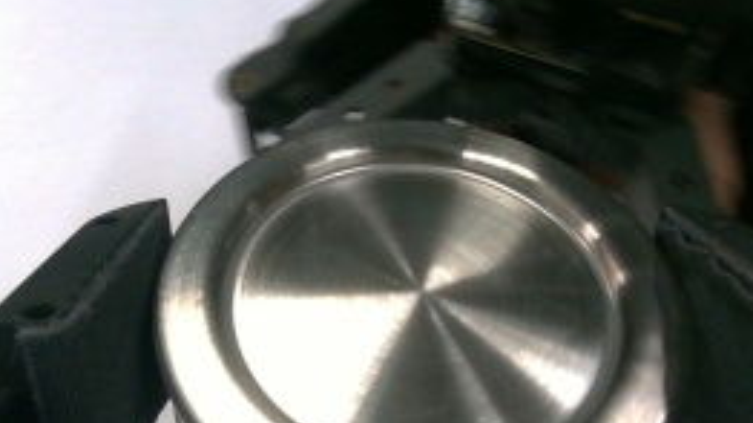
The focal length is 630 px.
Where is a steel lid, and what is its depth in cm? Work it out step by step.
Location: (415, 340)
Endpoints: (165, 359), (665, 359)
Size in the image = 665 - 165 = 500 px
Physical size ~ 6.5 cm
Depth = focal length * physical size / size in the image = 630 * 6.5 / 500 = 8.2 cm
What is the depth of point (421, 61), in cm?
12.8
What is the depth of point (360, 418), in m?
0.075
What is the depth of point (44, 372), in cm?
7.3
